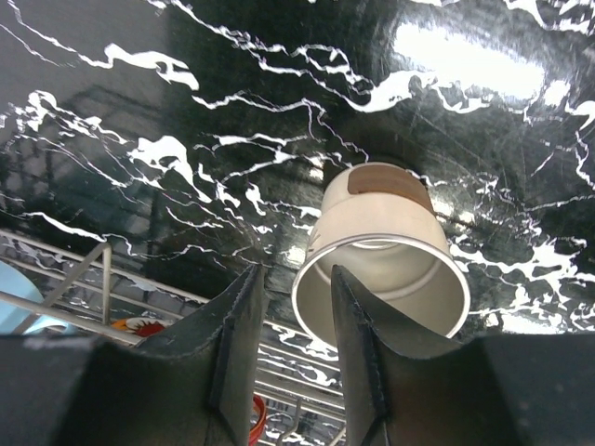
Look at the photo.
### A hand reaching in from which edge of the photo is more likely to knock the light blue mug at (15, 283), left or right?
Left.

### Imagine arms parked at each side of the frame. Which arm, right or left, would need to stretch less to reach the rack at (85, 307)?
Left.

### Between saying the rack at (85, 307) is on the photo's right and saying it is on the photo's left, which is accurate, the first or the second?
The second.

